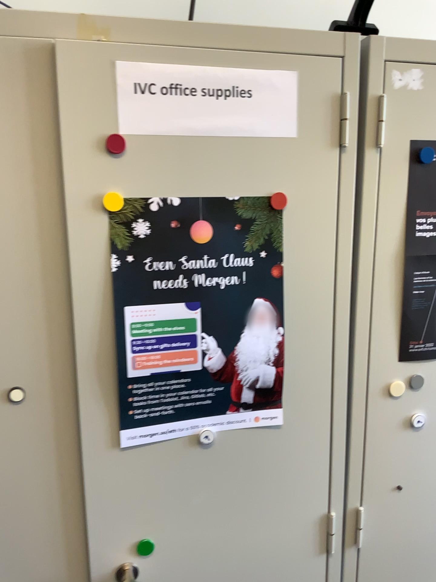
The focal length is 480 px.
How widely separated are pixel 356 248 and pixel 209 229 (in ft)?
0.96

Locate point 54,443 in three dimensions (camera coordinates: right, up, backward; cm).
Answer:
(-28, -27, -82)

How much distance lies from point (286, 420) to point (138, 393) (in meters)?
0.29

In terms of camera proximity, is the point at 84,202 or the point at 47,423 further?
the point at 47,423

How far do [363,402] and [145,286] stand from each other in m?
0.49

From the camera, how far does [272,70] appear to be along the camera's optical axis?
31.5 inches

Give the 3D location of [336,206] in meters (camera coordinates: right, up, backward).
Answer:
(0.21, 0.14, -0.87)

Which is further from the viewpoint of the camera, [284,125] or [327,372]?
[327,372]

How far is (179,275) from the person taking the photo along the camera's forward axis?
806 mm

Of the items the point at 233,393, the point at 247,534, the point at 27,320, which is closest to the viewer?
the point at 27,320

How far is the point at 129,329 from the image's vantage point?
2.61 feet

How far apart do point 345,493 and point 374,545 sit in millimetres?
150

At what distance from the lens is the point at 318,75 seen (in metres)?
0.82

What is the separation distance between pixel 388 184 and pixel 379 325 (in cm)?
27

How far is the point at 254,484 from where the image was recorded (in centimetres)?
92

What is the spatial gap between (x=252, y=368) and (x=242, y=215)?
0.27m

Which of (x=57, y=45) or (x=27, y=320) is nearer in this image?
(x=57, y=45)

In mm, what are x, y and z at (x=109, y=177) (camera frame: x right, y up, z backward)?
(-170, 169, -762)

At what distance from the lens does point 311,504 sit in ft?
3.17

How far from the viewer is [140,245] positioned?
788 mm

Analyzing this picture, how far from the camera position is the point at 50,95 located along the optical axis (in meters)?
0.73

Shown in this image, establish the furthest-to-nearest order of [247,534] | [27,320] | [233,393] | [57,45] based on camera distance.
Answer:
[247,534], [233,393], [27,320], [57,45]

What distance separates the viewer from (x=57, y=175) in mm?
745
